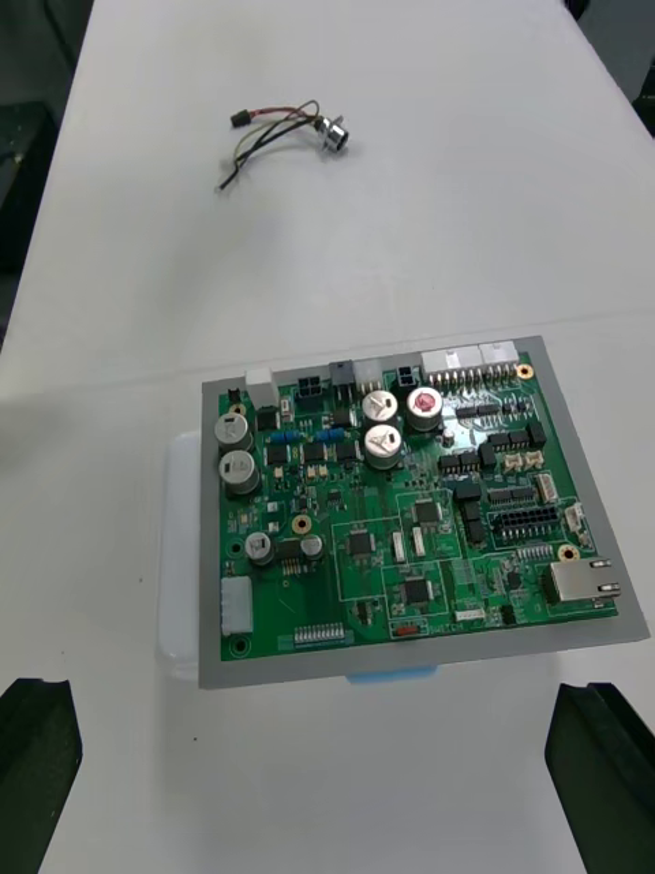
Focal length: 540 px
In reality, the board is 169 mm wide.
